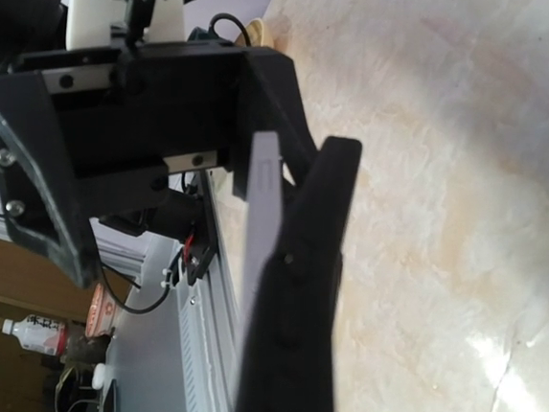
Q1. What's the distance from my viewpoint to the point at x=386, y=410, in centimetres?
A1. Around 24.0 cm

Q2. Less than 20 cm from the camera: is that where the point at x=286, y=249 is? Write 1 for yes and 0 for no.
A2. 1

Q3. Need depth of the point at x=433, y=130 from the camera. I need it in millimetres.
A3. Around 274 mm

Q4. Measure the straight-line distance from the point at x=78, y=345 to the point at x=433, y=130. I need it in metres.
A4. Around 0.949 m

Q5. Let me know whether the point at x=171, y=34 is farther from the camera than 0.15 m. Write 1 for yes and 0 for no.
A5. 1

